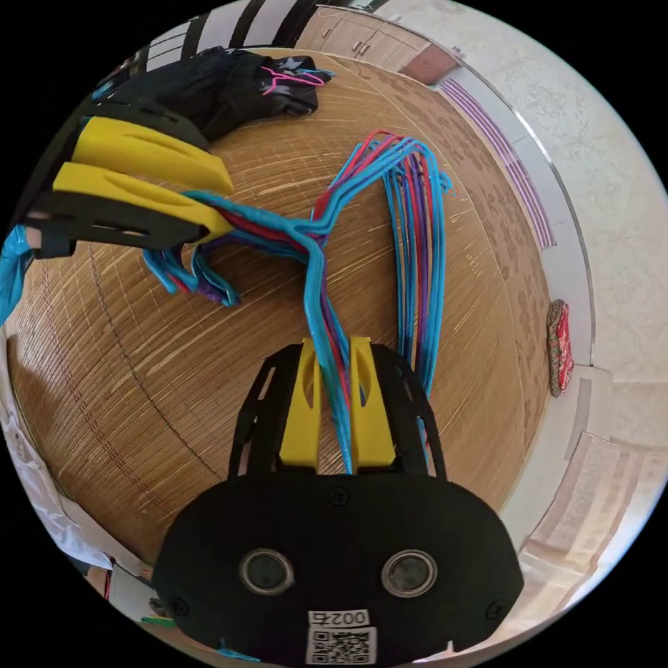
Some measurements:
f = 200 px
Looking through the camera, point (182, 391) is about 18.6 cm away.
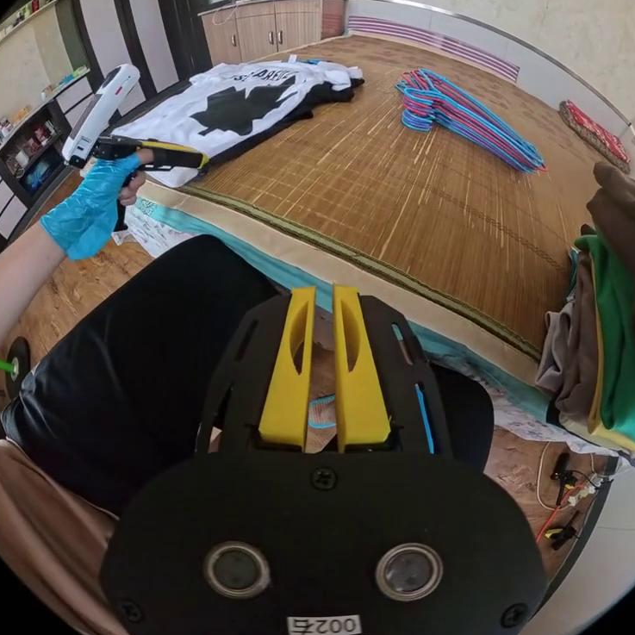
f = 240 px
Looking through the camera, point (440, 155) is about 42.2 cm away.
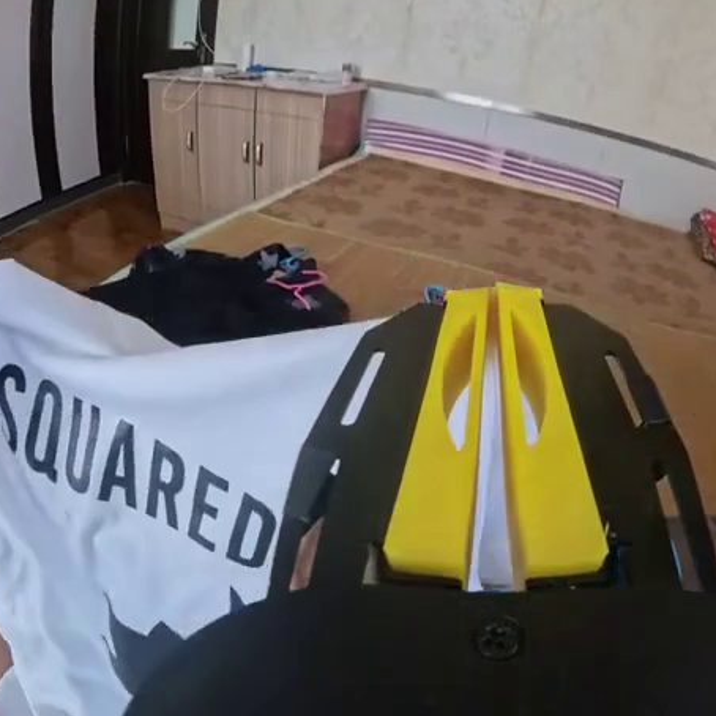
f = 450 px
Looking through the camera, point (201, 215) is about 267.5 cm away.
